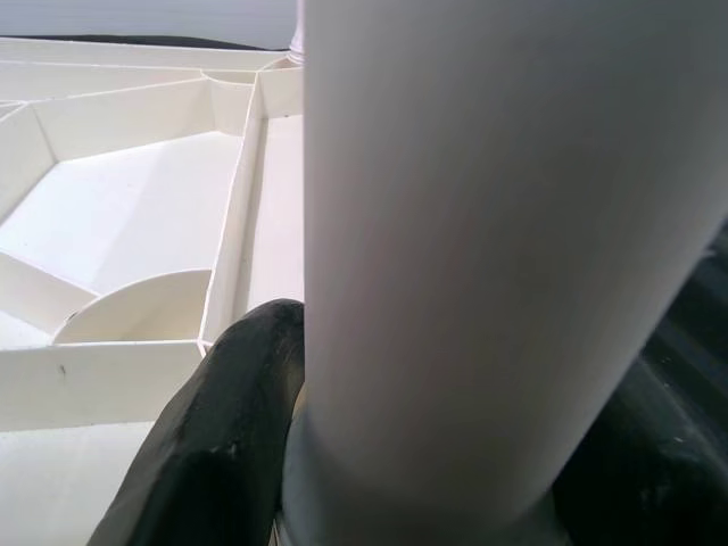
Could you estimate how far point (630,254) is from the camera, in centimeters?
5.0

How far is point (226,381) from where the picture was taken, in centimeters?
6.1

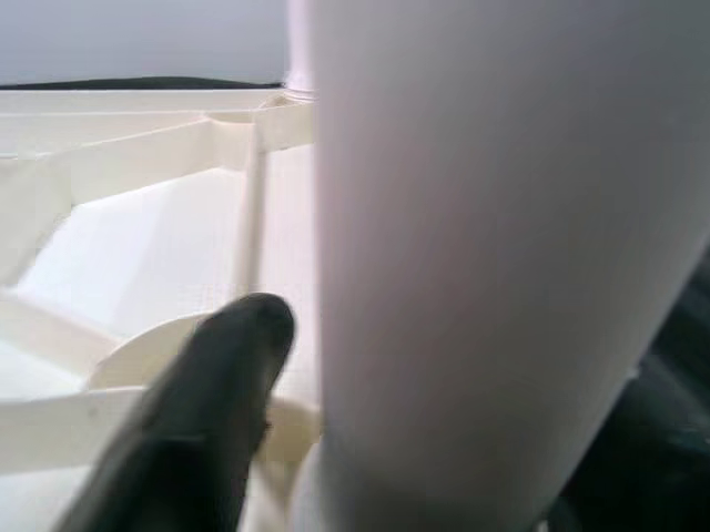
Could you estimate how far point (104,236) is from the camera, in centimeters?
23.6

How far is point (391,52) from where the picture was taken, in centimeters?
4.8

